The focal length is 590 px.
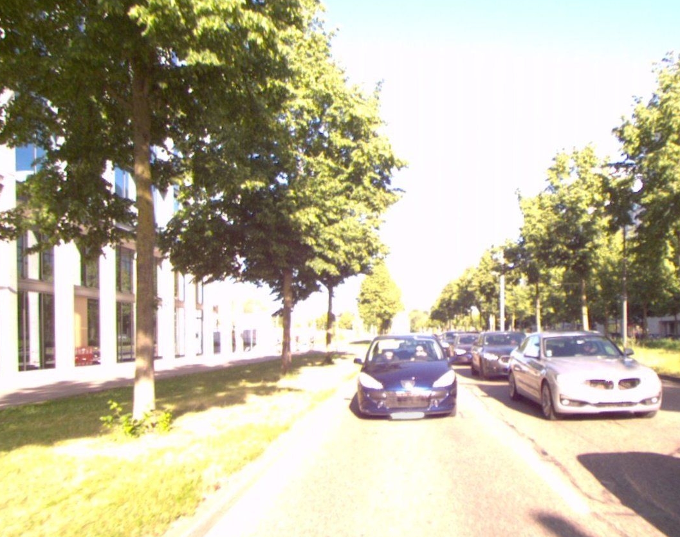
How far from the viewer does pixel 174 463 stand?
7.09 meters

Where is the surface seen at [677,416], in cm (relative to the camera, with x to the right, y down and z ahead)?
(637, 274, 1007)

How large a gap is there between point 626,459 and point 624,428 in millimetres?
2481

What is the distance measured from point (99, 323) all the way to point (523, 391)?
27217 millimetres

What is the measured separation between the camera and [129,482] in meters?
6.15

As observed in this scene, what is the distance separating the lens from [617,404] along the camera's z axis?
27.8 feet

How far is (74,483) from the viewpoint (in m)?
6.46

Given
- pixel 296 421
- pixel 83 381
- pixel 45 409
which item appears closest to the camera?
pixel 296 421

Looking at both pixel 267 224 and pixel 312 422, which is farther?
pixel 267 224

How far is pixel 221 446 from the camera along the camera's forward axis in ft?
25.6

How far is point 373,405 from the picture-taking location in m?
9.40

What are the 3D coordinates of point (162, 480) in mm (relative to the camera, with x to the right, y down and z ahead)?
(-1842, 2251, 6239)

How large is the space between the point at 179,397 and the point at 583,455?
10495mm

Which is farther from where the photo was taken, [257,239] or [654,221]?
[654,221]

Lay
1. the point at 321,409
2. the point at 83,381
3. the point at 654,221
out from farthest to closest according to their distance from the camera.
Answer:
the point at 83,381 > the point at 654,221 > the point at 321,409

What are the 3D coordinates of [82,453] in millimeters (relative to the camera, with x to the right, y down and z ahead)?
(-3528, 2590, 8372)

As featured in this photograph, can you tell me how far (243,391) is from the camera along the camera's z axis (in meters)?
15.7

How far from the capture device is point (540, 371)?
9.94 metres

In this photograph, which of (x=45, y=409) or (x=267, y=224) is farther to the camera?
(x=267, y=224)

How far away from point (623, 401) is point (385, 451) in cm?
385

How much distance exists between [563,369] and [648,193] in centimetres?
1089

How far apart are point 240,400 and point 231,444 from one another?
17.8 ft

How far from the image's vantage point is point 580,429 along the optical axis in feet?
29.9
